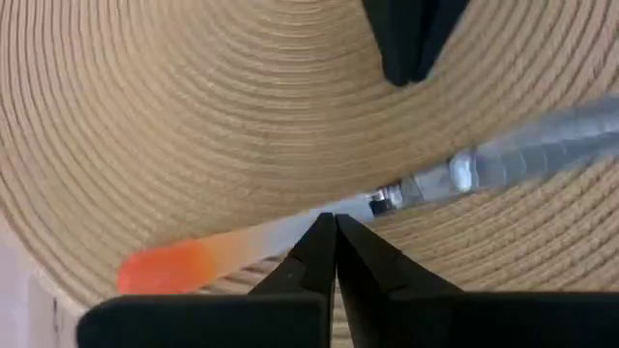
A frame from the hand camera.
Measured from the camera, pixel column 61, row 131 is 14.4 cm away.
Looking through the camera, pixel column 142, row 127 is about 13.7 cm away.
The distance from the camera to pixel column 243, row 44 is 14.0 cm.
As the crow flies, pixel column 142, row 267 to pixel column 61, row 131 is 8.0 cm.
